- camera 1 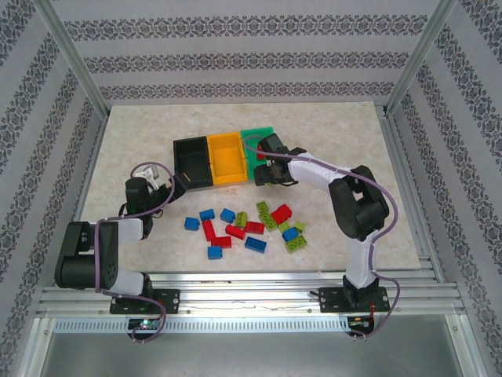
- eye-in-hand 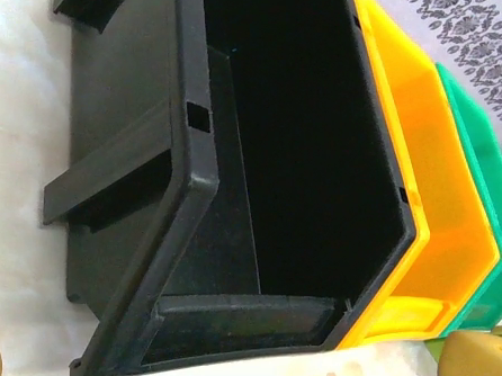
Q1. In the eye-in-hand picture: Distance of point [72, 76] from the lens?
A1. About 17.4 centimeters from the camera.

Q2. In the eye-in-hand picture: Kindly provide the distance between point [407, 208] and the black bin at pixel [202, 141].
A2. Around 11.1 centimeters.

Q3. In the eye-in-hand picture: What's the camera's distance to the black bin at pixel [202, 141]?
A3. Around 9.8 centimeters.

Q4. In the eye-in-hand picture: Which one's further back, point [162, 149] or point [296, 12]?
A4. Point [296, 12] is further.

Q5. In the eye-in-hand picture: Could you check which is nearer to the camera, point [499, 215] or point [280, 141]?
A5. The closer one is point [280, 141].

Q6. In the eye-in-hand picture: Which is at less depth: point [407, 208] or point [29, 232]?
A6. Point [29, 232], I think.

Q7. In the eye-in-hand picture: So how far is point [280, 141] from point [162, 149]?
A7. 12.6 centimeters or so.

